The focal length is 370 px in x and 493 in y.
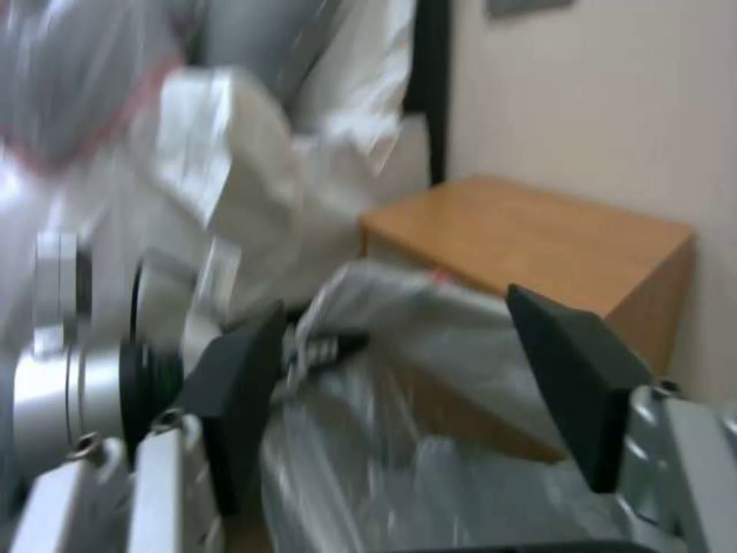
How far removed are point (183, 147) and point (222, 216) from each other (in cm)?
8.0

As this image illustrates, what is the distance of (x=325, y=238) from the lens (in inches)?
24.51

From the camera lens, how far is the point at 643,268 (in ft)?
1.455

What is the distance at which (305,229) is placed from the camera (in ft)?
1.930

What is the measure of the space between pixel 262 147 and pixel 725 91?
597 mm

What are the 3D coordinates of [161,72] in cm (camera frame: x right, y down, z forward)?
(-25.8, -19.2, 45.9)

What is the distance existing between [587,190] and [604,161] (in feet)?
0.150

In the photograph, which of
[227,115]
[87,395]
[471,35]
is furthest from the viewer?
[471,35]

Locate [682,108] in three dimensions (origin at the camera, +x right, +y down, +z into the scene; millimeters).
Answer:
(442, -178, 514)

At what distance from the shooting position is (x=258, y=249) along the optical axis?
50.0 cm

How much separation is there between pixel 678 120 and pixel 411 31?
0.450 meters

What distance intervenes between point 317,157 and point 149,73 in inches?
10.22

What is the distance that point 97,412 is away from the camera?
0.226 metres

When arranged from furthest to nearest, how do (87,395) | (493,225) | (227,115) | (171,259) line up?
1. (493,225)
2. (171,259)
3. (227,115)
4. (87,395)

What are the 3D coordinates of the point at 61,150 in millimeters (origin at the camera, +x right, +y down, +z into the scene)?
(-365, -114, 435)

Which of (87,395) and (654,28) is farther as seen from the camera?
(654,28)

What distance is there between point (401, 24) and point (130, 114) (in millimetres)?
492

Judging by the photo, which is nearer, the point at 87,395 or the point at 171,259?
the point at 87,395

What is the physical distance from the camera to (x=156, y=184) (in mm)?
449

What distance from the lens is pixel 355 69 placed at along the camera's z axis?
717 mm

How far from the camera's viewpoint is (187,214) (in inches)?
18.33

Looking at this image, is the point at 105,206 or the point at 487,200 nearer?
the point at 105,206

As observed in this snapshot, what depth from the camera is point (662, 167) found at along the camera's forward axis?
54.7 cm
